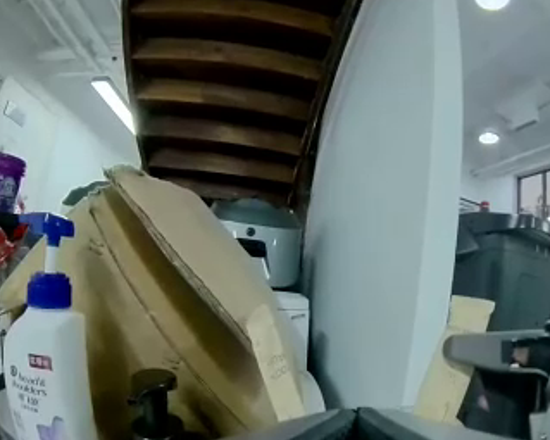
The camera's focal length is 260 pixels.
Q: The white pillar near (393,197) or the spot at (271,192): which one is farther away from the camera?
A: the spot at (271,192)
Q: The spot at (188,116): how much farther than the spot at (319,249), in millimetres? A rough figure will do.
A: 297 mm
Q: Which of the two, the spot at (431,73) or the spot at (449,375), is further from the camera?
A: the spot at (431,73)
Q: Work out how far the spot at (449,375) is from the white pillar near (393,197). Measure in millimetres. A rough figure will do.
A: 586 mm
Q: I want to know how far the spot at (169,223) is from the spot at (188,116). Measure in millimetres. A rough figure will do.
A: 1936 mm
